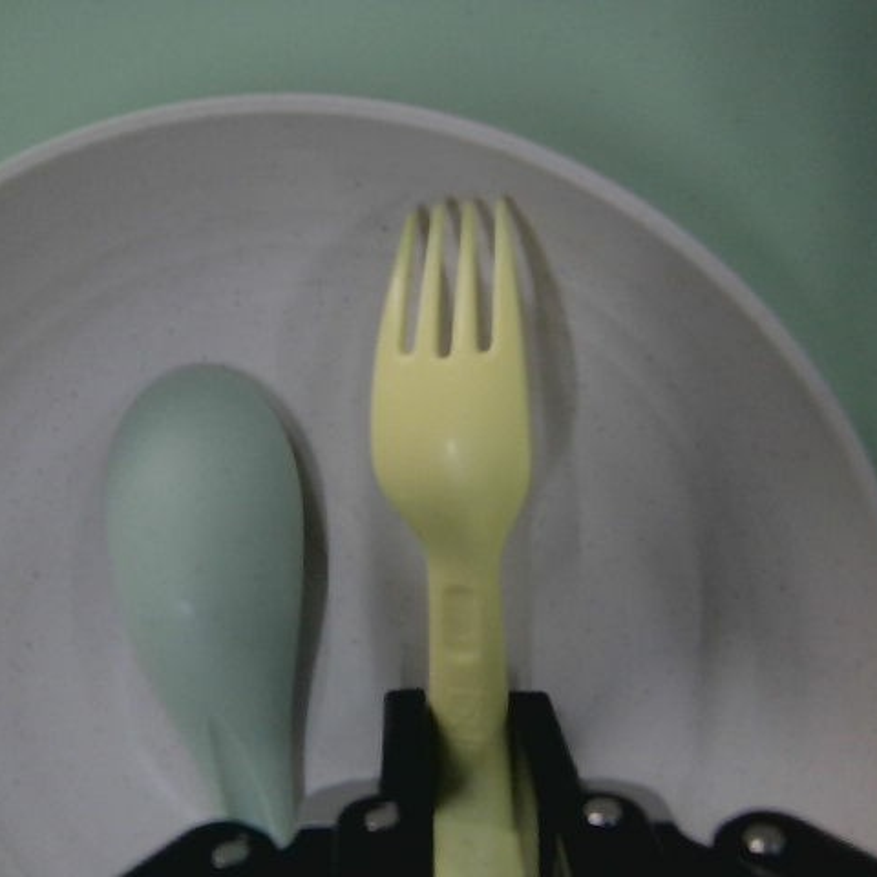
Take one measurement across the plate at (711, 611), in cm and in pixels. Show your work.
Actual span ~ 12.1 cm
Edge pixels: (352, 99), (368, 775)
Apparent span = sqrt((368 - 352)**2 + (775 - 99)**2) = 676 px
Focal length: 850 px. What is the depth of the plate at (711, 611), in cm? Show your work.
Depth = focal length * actual span / apparent span = 850 * 12.1 / 676 = 15.2 cm
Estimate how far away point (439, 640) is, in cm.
14.6
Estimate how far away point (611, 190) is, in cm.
14.8
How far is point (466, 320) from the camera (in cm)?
14.2
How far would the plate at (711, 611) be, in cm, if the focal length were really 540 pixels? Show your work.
Depth = focal length * actual span / apparent span = 540 * 12.1 / 676 = 9.7 cm
